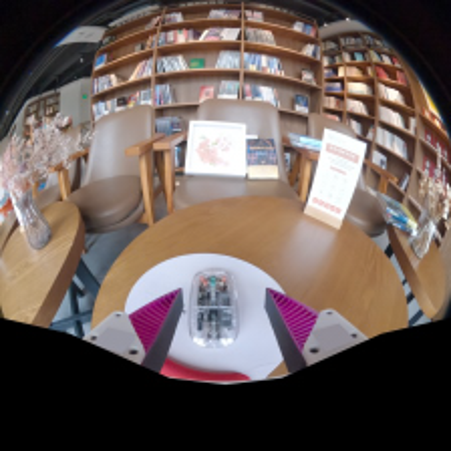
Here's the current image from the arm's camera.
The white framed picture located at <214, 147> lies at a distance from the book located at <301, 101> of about 57.8 inches.
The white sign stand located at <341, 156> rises 8.3 inches from the work surface.
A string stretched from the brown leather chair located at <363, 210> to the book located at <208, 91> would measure 72.9 inches.
